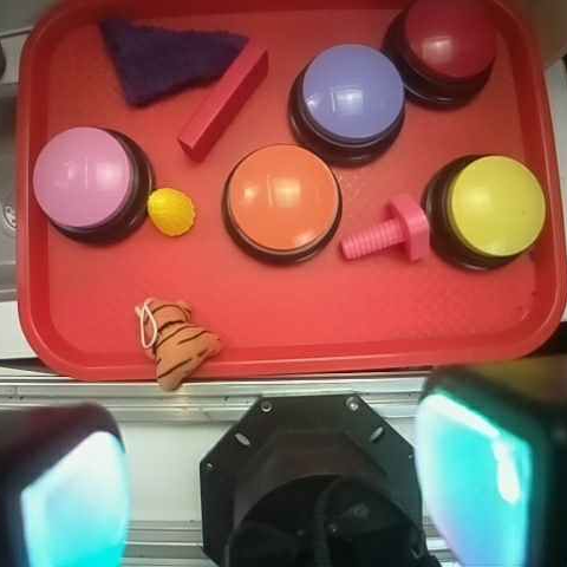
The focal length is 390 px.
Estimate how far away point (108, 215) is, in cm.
26.6
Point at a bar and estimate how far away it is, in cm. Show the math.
Pixel: (223, 102)
Edge pixels: (186, 153), (264, 48)
Size in the image = √((264 − 186)² + (153 − 48)²) = 131 px
Real size ≈ 9.2 cm
Distance from the camera = focal length × real size ÷ size in the image = 390 × 9.2 ÷ 131 = 27.4 cm
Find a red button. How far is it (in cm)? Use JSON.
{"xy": [449, 41], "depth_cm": 26.3}
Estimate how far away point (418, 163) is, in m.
0.296
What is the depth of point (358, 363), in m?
0.284
